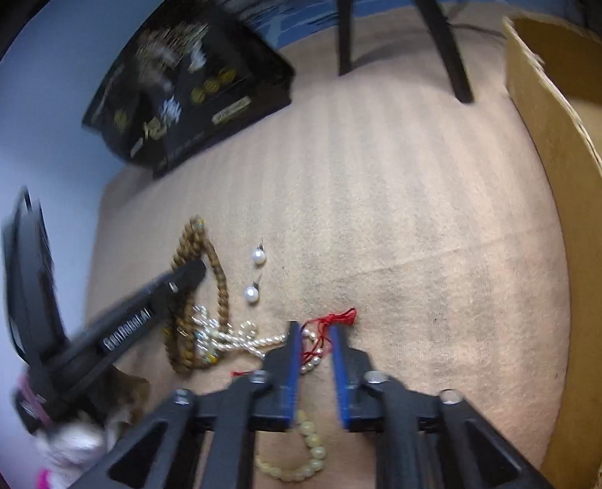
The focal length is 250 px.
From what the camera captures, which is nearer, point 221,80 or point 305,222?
point 305,222

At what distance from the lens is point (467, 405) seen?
5.5 centimetres

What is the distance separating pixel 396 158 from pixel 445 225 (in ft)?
0.164

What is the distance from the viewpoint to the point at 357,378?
7.8 cm

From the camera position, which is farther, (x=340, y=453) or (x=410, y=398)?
(x=340, y=453)

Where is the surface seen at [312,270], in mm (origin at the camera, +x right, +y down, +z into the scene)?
(6, 14, 135)

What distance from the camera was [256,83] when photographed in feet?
0.616

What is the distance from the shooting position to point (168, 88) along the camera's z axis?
192 millimetres

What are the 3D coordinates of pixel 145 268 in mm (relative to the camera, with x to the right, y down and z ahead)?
(-181, 25, 248)

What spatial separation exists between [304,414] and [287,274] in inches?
3.09

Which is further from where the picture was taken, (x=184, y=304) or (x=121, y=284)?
(x=121, y=284)

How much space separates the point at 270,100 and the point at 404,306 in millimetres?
204

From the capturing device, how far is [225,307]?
6.13 inches

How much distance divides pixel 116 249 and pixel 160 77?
0.286 m

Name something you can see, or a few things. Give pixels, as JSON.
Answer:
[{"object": "pale yellow bead bracelet", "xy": [305, 460]}, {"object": "red cord", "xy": [334, 320]}, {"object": "cardboard box", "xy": [573, 225]}, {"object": "pearl strand", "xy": [236, 339]}]

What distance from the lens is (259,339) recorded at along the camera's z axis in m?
0.137

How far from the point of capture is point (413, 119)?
5.29 inches

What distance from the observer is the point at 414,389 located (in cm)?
8.7
